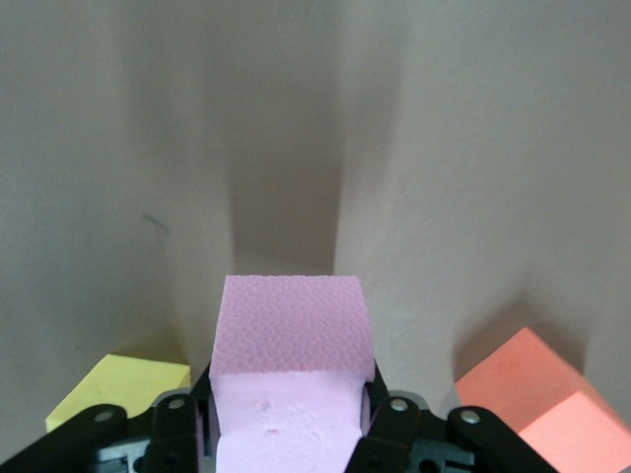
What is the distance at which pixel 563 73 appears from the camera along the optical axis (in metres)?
0.194

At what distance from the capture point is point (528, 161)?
210 mm

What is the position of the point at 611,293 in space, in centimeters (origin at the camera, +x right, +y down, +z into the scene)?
(18.0, 3.2, 23.3)

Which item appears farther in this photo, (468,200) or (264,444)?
(468,200)

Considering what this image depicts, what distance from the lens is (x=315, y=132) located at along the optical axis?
0.696ft

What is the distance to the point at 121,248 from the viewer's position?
0.242 metres

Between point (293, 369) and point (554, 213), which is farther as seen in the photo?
point (554, 213)

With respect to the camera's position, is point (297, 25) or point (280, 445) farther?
point (297, 25)

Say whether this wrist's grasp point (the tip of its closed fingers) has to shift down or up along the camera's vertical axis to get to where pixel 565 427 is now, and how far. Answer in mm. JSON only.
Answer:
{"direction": "down", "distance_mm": 34}

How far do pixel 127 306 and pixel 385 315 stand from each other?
0.172m

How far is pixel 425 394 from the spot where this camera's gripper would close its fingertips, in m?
0.141

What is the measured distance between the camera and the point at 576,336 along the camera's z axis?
0.244 m

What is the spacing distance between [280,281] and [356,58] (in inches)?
4.83

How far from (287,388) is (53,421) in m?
0.168

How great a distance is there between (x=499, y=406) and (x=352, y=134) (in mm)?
177

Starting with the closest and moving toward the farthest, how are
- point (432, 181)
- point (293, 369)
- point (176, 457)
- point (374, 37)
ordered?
1. point (176, 457)
2. point (293, 369)
3. point (374, 37)
4. point (432, 181)

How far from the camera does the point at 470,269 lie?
0.233 metres

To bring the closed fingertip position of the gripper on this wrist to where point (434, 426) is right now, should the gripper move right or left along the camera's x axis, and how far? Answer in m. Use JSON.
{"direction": "right", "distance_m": 0.045}

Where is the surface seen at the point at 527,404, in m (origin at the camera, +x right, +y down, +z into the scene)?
(0.114, 0.089, 0.206)

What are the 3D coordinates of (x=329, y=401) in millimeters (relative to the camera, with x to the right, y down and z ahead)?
(4, 55, 131)

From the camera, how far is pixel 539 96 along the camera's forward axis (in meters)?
0.199

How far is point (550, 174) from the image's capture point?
0.212m

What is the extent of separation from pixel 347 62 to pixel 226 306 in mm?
139

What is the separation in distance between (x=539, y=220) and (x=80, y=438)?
0.769 ft

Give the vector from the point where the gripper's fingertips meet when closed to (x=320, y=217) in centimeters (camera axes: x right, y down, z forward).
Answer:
(1.2, -7.6, 6.4)

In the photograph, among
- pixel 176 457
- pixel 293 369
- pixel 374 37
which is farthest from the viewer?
pixel 374 37

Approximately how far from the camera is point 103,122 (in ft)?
0.713
